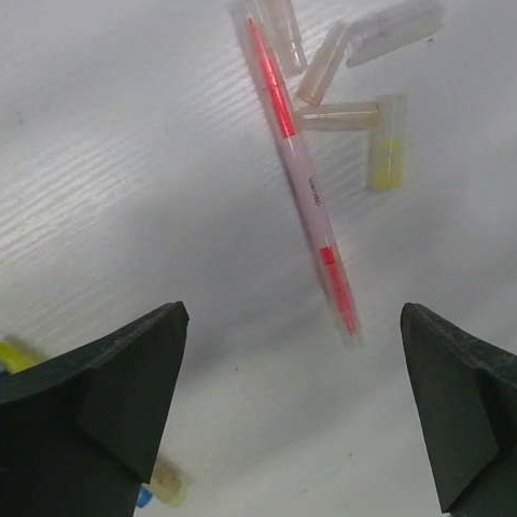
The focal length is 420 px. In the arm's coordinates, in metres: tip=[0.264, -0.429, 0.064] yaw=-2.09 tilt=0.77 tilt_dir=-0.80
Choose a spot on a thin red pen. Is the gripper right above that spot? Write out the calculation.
Thin red pen: pixel (307, 183)
Spot straight below the gripper: (272, 286)
Offset right in the image ≈ 0.015 m
Offset up in the image ≈ 0.045 m
Image right, in the arm's axes = (cos(yaw), sin(yaw)) = (cos(-2.09), sin(-2.09)) = (-0.496, -0.868)
Image up, in the arm's axes = (-sin(yaw), cos(yaw)) = (0.868, -0.496)
Move = offset right × image right + offset up × image up = 0.015 × (-0.496, -0.868) + 0.045 × (0.868, -0.496) = (0.032, -0.035) m
Target = tip + move = (0.264, -0.429) + (0.032, -0.035) = (0.296, -0.464) m
Length of the move = √(0.032² + (-0.035)²) = 0.047 m
Lined up (within 0.02 m)? 0.047 ≥ 0.02, so no
